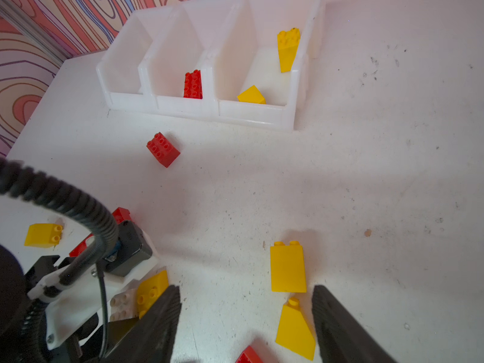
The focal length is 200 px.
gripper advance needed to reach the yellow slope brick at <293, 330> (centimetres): 4.4
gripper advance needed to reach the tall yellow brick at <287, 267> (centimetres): 7.9
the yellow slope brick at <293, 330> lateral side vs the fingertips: right
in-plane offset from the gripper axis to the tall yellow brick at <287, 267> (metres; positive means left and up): (-0.041, -0.070)
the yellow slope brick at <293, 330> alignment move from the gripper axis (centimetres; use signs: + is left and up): (-4.3, -10.4)
